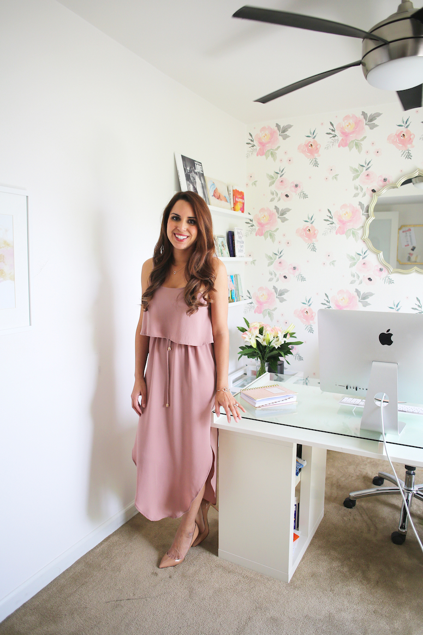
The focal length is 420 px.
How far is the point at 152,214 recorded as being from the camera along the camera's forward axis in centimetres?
246

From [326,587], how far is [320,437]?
0.76 meters

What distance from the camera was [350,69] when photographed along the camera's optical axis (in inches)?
96.9

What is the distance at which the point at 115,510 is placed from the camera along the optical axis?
2.29 metres

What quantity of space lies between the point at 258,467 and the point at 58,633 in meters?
1.00

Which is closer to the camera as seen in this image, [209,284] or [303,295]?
[209,284]

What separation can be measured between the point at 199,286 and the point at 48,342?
2.35 ft

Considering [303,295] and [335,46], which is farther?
[303,295]

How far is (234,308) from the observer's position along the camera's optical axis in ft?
11.5

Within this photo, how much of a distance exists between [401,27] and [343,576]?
232 cm

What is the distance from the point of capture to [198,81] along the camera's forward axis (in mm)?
2600

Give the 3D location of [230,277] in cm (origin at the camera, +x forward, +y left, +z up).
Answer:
(331, -15, 32)

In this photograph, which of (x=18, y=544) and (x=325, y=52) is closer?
(x=18, y=544)

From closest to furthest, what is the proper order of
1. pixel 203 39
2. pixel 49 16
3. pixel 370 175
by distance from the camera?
pixel 49 16 < pixel 203 39 < pixel 370 175

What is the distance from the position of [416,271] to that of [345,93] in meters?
1.34

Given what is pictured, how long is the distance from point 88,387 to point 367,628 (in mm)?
1562

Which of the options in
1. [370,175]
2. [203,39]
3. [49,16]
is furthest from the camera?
[370,175]

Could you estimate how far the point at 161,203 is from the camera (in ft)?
8.27

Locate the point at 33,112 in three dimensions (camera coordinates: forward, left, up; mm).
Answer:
(1710, 729, 839)

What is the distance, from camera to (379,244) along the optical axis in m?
3.15

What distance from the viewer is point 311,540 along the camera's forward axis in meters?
2.17

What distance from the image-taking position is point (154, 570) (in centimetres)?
194

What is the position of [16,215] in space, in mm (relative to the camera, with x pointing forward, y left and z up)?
(1668, 779, 408)
